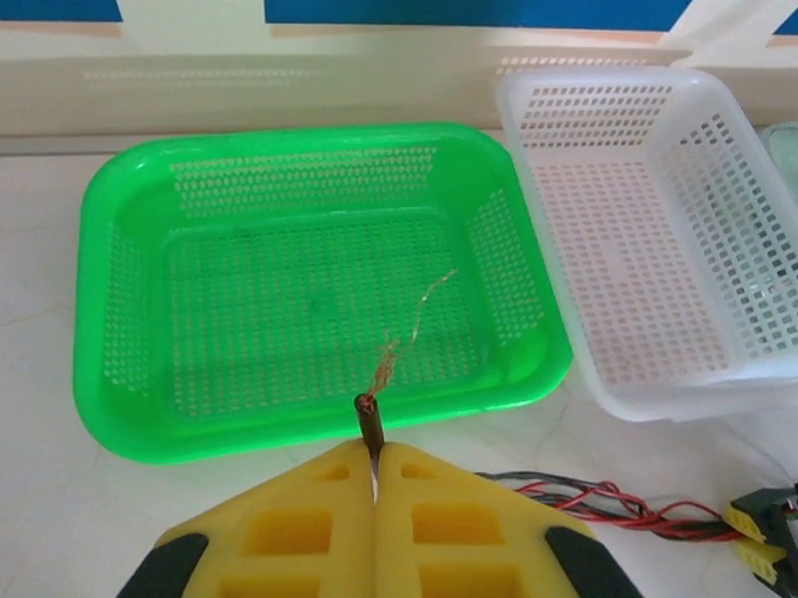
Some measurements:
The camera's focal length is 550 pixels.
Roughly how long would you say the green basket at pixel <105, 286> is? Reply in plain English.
That's around 366 mm.
